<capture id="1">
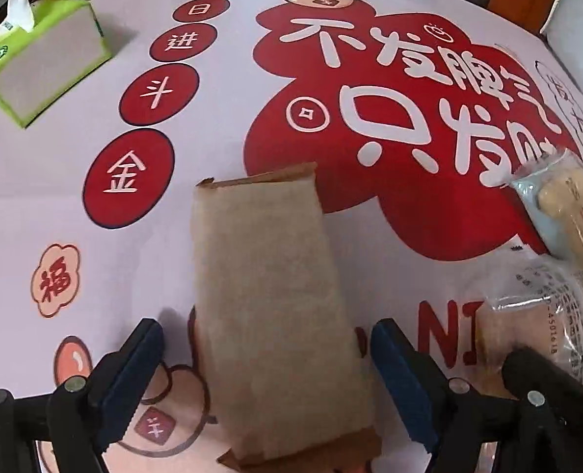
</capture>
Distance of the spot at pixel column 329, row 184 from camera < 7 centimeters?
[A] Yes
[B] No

B

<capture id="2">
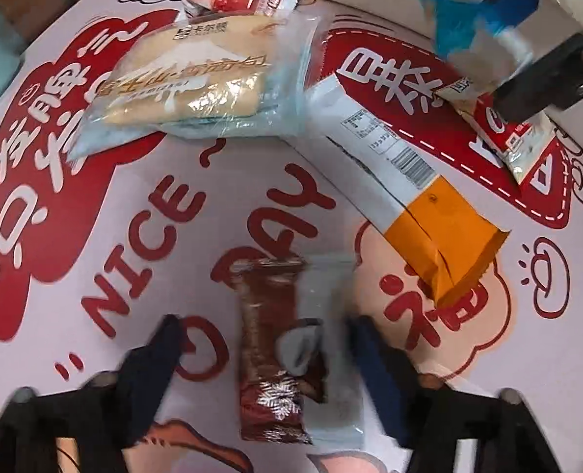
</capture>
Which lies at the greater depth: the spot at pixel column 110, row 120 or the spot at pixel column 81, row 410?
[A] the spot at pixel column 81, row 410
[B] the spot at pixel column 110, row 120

B

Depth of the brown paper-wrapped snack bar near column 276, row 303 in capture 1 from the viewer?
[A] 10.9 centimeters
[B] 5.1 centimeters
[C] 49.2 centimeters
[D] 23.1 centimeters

A

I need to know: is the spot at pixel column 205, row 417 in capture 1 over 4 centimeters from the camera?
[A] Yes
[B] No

A

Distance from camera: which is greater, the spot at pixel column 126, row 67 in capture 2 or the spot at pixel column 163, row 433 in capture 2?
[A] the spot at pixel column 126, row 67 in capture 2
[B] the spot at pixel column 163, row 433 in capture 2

A

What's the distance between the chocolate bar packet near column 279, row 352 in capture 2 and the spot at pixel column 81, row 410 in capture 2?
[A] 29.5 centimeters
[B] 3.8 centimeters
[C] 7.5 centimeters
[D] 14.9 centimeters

C

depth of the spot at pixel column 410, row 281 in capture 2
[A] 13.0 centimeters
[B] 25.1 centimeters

A

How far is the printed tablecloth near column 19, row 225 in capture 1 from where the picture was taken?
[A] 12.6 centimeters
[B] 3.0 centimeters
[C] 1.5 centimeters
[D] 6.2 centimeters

A

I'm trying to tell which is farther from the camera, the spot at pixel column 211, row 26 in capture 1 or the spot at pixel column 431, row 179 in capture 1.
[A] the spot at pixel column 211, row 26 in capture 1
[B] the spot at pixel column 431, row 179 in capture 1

A

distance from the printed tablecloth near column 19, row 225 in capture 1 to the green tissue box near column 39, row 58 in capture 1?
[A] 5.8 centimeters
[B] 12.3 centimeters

B

